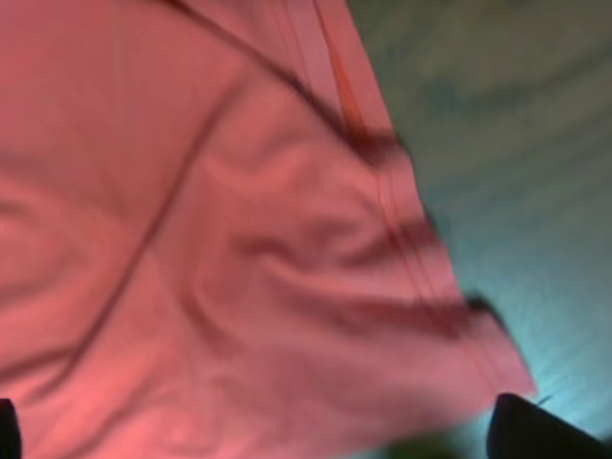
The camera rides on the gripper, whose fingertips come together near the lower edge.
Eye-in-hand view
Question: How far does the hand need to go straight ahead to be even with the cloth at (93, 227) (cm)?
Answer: 19.2

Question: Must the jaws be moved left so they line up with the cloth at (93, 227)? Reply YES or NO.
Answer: YES

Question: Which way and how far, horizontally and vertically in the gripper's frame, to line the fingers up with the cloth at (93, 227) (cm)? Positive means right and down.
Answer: -8.9, 3.3

